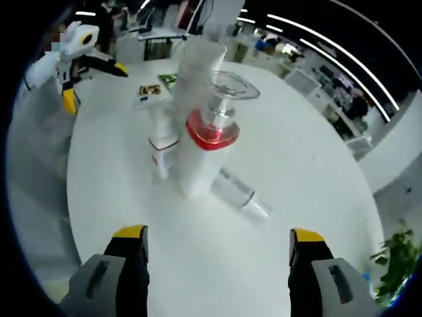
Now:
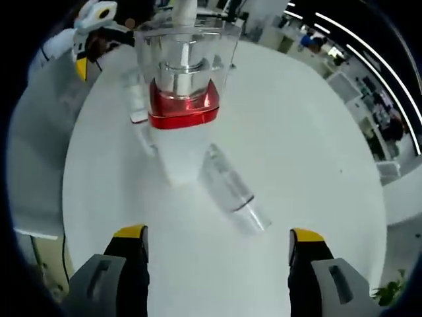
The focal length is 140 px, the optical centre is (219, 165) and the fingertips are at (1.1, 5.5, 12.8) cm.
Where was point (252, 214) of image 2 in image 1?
[256, 206]
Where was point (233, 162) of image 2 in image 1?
[228, 170]
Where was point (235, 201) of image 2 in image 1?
[242, 198]
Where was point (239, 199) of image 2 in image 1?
[244, 197]
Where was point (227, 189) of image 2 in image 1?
[235, 190]
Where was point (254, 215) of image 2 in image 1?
[257, 206]
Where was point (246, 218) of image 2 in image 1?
[252, 209]
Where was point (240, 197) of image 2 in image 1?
[244, 195]
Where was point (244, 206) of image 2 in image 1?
[249, 201]
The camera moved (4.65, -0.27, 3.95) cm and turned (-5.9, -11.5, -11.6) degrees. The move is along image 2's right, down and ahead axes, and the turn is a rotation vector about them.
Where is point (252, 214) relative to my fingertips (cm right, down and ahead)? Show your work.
Match in image 1: (256, 206)
Lens distortion: small
With the camera's turn undone = (256, 206) rotated by (5.9, 11.5, 11.6) degrees = (278, 203)
Parallax in x = 278 - 252 = 26 px
Pixels from centre = 278 - 219 = 59 px
Depth = (focal length * move right - pixels from centre * move ahead) / parallax = (140 * 4.65 - 59 * 3.95) / 26 = (651 - 233.05) / 26 = 417.95 / 26 = 16.1 cm
Right of the camera ≈ 4.1 cm
Down from the camera ≈ 6.1 cm
Offset = (right, down, depth) - fingertips = (4.1, 6.1, 16.1) - (1.1, 5.5, 12.8) = (3.0, 0.6, 3.3) cm
Would the fingertips close on that exact spot? no
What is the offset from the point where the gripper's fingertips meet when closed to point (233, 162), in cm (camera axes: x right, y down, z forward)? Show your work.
Match in image 1: (228, 170)
Lens distortion: small
With the camera's turn undone = (228, 170) rotated by (5.9, 11.5, 11.6) degrees = (257, 160)
Parallax in x = 257 - 233 = 24 px
Pixels from centre = 257 - 219 = 38 px
Depth = (focal length * move right - pixels from centre * move ahead) / parallax = (140 * 4.65 - 38 * 3.95) / 24 = (651 - 150.1) / 24 = 500.9 / 24 = 20.9 cm
Right of the camera = (x - centre x) * depth / focal length = (233 - 219) * 20.9 / 140 = 2.1 cm
Down from the camera = (y - centre y) * depth / focal length = (162 - 165) * 20.9 / 140 = -0.4 cm
Offset = (right, down, depth) - fingertips = (2.1, -0.4, 20.9) - (1.1, 5.5, 12.8) = (1.0, -5.9, 8.1) cm
Would the fingertips close on that exact spot? no
